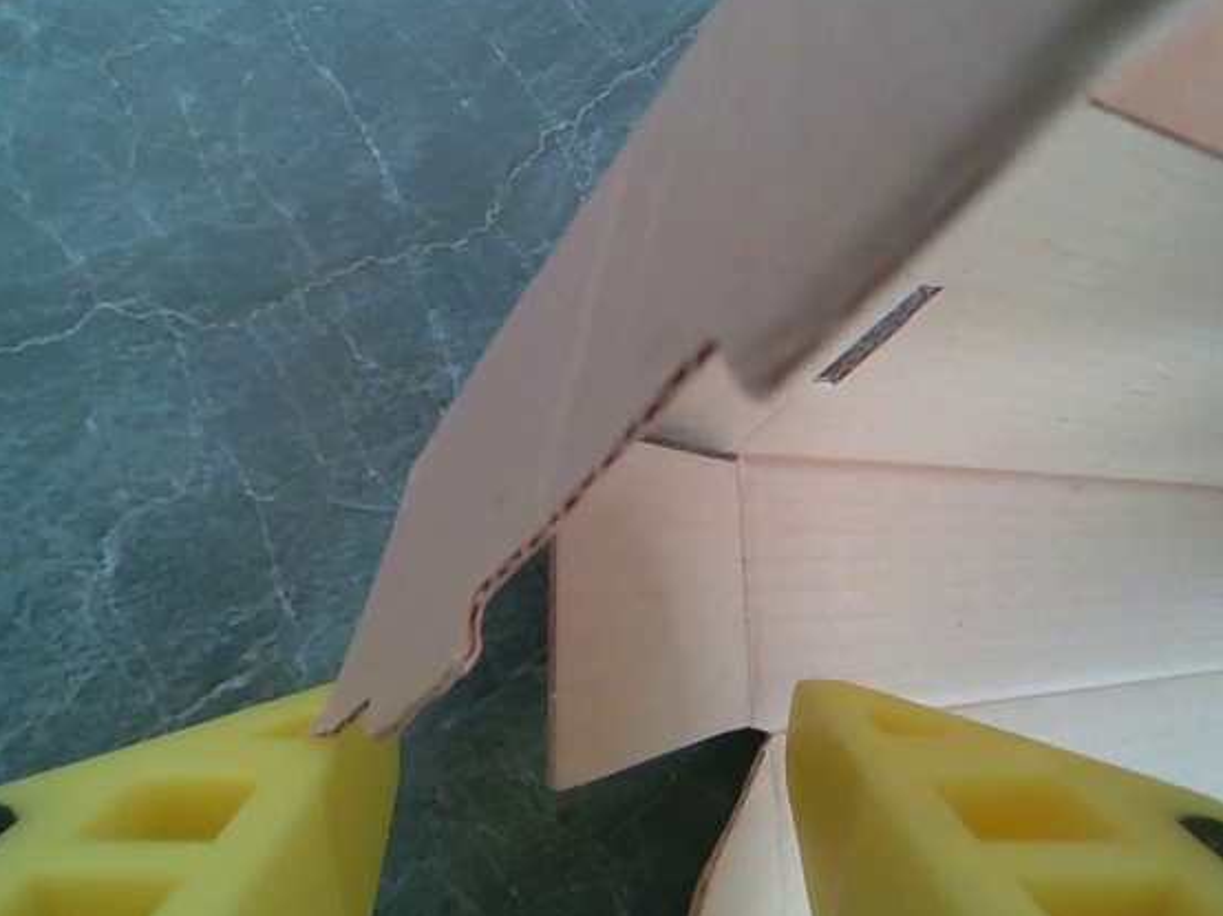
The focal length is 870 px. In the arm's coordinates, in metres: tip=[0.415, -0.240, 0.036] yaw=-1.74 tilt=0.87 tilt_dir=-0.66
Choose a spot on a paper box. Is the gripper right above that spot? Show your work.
Paper box: pixel (956, 469)
Spot straight below the gripper: (510, 709)
Offset right in the image ~ 0.075 m
Offset up in the image ~ 0.036 m
Image right, in the arm's axes = (cos(yaw), sin(yaw)) = (cos(-1.74), sin(-1.74)) = (-0.168, -0.986)
Image up, in the arm's axes = (-sin(yaw), cos(yaw)) = (0.986, -0.168)
Move = offset right * image right + offset up * image up = 0.075 * (-0.168, -0.986) + 0.036 * (0.986, -0.168) = (0.023, -0.080) m
Goal = tip + move = (0.415, -0.240) + (0.023, -0.080) = (0.438, -0.320) m
Distance to move = sqrt(0.023**2 + (-0.080)**2) = 0.083 m
Lined up (within 0.02 m)? 0.083 >= 0.02, so no
